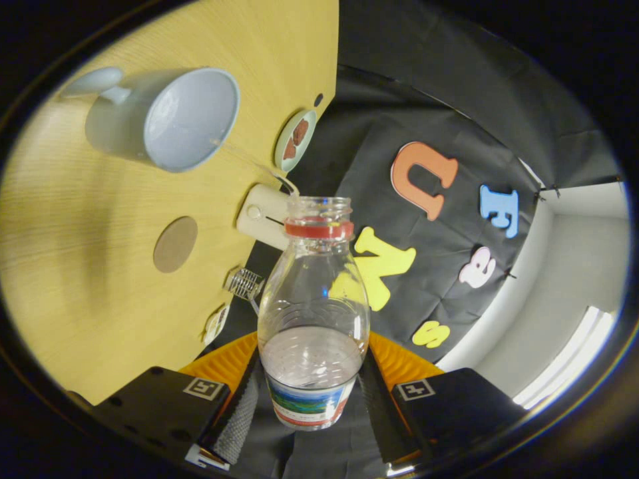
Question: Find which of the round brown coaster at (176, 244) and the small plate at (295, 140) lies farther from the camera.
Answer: small plate

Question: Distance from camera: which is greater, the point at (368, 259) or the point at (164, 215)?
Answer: point at (368, 259)

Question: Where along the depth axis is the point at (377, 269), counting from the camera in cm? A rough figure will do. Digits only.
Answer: 88

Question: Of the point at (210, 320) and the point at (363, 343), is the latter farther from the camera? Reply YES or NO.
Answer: NO

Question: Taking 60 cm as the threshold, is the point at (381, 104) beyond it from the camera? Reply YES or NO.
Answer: YES

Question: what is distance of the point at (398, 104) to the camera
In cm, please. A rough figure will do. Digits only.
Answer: 72

